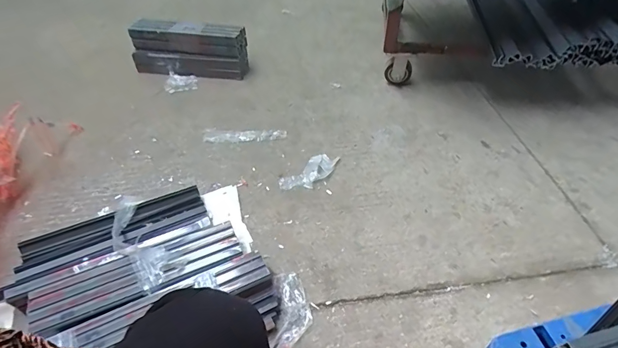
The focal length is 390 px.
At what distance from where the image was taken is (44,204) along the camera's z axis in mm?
1065

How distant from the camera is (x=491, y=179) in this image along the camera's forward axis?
1.10 meters

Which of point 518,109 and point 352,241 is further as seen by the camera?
point 518,109

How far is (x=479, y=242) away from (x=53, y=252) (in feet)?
3.26

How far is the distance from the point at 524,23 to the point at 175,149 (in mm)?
1053

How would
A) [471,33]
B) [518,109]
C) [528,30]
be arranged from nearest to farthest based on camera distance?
[528,30]
[518,109]
[471,33]

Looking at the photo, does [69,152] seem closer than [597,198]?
No

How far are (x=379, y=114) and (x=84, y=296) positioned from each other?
971 millimetres

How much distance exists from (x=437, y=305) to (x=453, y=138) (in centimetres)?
58.1

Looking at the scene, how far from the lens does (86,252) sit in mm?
884

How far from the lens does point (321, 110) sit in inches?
53.51

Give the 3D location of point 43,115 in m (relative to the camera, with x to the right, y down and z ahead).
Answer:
(-0.793, -0.174, 1.158)

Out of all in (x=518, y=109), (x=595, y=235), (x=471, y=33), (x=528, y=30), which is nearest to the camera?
(x=595, y=235)

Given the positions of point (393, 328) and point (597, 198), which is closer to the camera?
point (393, 328)

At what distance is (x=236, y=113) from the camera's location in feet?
4.03

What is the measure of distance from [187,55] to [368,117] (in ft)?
2.34

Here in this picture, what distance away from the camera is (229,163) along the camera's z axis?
1174 mm

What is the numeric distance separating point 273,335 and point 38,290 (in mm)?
502

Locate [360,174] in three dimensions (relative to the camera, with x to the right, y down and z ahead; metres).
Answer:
(0.147, 0.002, 1.117)

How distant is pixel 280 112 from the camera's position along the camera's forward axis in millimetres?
1381

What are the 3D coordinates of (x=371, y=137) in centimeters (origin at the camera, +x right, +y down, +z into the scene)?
(19.9, -11.6, 123.2)

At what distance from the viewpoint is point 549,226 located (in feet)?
3.18

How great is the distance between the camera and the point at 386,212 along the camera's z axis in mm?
1021
